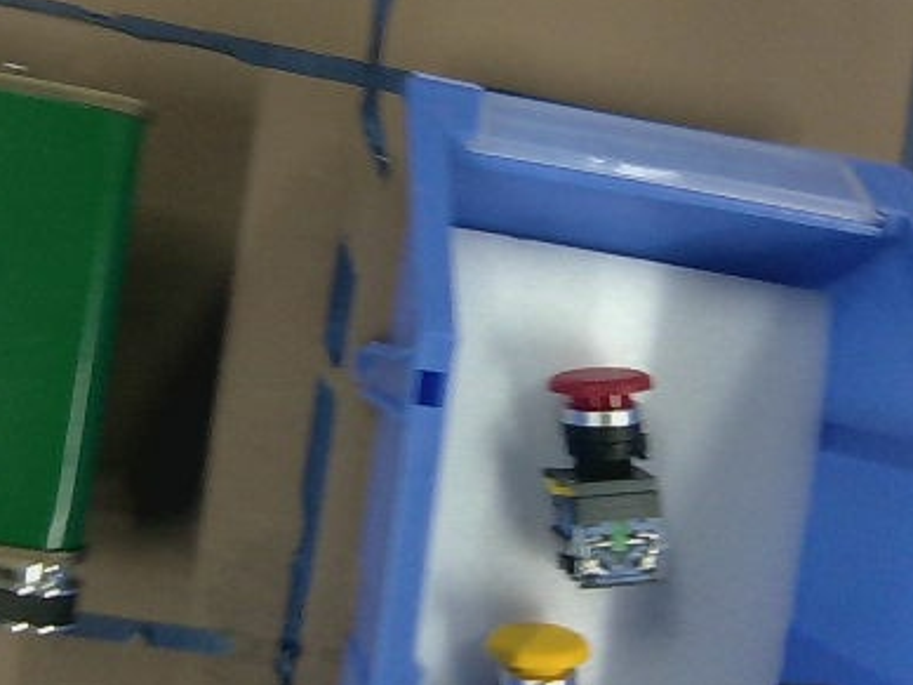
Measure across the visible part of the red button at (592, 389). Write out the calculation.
Actual size ≈ 3.5 cm
Edge pixels: (551, 389), (648, 389)
Apparent size = 648 - 551 = 97 px
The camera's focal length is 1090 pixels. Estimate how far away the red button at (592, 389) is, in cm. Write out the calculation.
Distance from the camera = focal length * actual size / apparent size = 1090 * 3.5 / 97 = 39.3 cm
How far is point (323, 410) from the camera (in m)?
0.449
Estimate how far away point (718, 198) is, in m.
0.397
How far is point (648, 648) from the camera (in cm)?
43.6
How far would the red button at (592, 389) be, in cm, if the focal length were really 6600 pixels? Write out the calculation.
Distance from the camera = focal length * actual size / apparent size = 6600 * 3.5 / 97 = 238.1 cm
